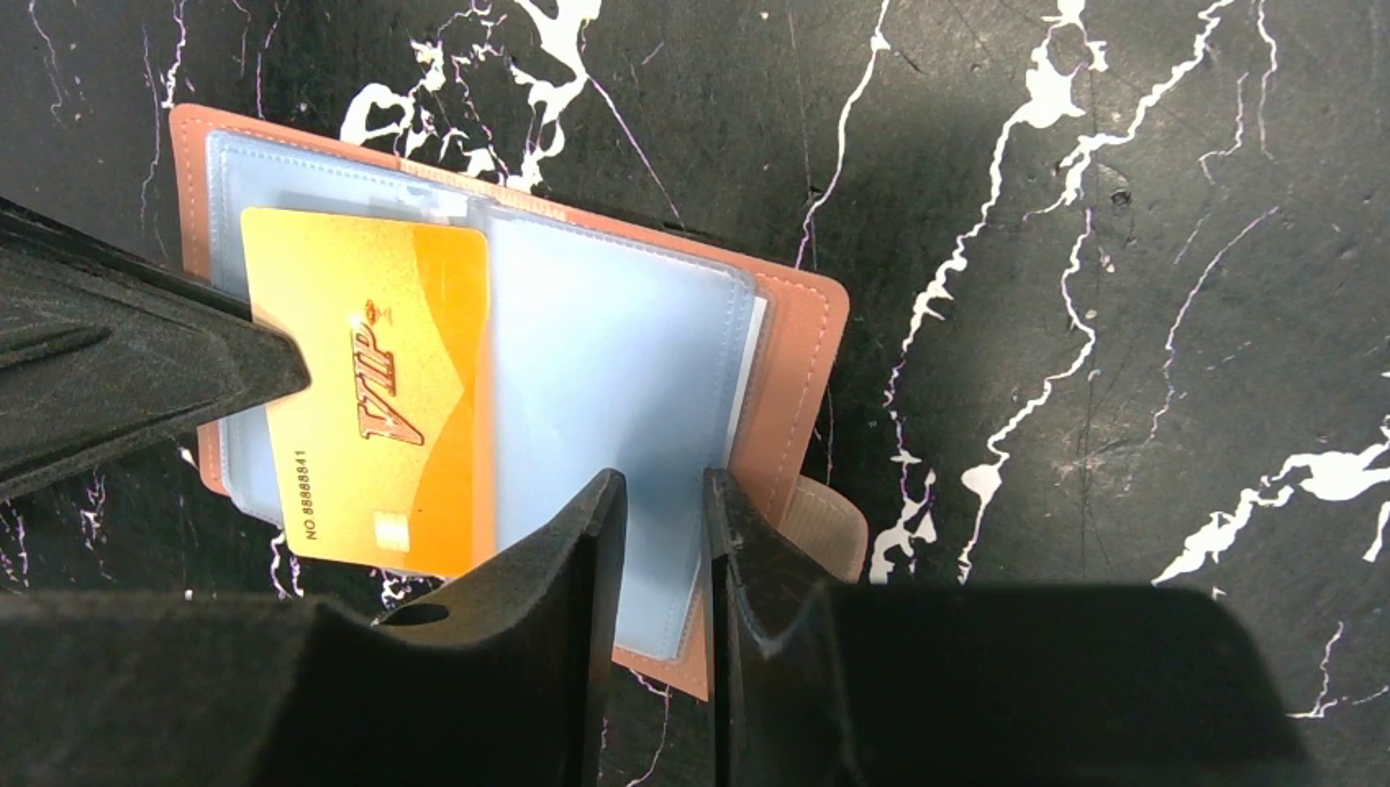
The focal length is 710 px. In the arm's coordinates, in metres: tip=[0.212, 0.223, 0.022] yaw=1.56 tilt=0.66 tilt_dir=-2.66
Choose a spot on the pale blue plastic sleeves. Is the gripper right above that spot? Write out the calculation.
Pale blue plastic sleeves: pixel (615, 351)
Spot straight below the gripper: (665, 478)
Offset right in the picture ≈ -0.009 m
Offset up in the picture ≈ 0.028 m
Picture right, in the arm's axes = (cos(yaw), sin(yaw)) = (cos(1.56), sin(1.56)) = (0.011, 1.000)
Picture up, in the arm's axes = (-sin(yaw), cos(yaw)) = (-1.000, 0.011)
Move = offset right × picture right + offset up × picture up = -0.009 × (0.011, 1.000) + 0.028 × (-1.000, 0.011) = (-0.028, -0.009) m
Goal = tip + move = (0.212, 0.223) + (-0.028, -0.009) = (0.184, 0.214) m
Length of the move = √((-0.028)² + (-0.009)²) = 0.029 m
Lined up (within 0.02 m)? 0.029 ≥ 0.02, so no
